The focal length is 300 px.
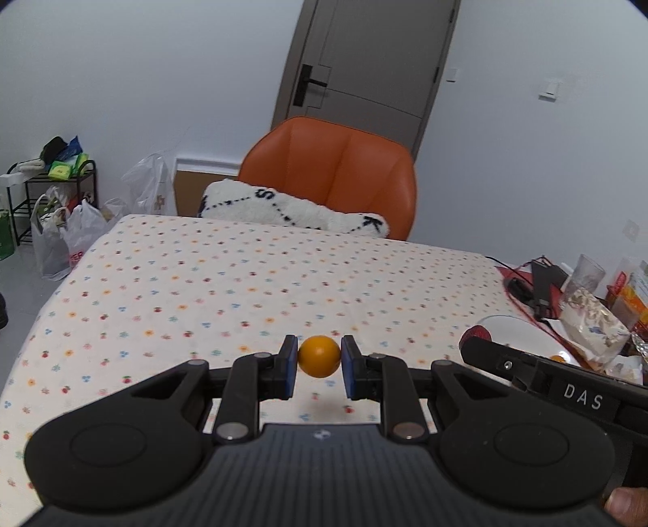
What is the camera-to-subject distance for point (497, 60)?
99.5 centimetres

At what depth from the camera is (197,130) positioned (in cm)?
138.5

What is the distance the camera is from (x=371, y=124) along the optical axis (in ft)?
5.113

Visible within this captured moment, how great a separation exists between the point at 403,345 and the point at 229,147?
1512mm

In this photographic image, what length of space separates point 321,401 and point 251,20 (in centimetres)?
167.2

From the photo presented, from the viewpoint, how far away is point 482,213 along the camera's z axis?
119.6 centimetres

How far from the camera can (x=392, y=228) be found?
72.0 centimetres

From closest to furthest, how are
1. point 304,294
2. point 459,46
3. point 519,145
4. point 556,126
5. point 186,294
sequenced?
1. point 186,294
2. point 304,294
3. point 556,126
4. point 519,145
5. point 459,46

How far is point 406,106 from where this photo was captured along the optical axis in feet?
5.011

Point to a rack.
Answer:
[28, 196]

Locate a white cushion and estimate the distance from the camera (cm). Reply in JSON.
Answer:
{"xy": [292, 211], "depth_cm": 71.7}

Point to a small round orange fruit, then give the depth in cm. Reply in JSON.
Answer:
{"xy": [319, 356], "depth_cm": 13.9}

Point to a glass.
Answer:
(585,276)

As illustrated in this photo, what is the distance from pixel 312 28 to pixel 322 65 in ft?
0.727

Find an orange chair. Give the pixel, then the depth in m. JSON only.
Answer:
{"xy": [336, 178], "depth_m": 0.806}

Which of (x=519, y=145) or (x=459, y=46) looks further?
(x=459, y=46)

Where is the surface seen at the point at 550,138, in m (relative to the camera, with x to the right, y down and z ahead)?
(0.866, -0.499, 0.805)

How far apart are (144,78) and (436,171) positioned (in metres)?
1.673

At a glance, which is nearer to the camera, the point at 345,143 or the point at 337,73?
the point at 345,143

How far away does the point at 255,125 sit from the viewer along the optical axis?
145.2cm

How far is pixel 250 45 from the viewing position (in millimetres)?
1190

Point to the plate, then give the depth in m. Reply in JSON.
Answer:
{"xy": [510, 326], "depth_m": 0.324}

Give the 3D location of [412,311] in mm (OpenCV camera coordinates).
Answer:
(115, 51, 363)
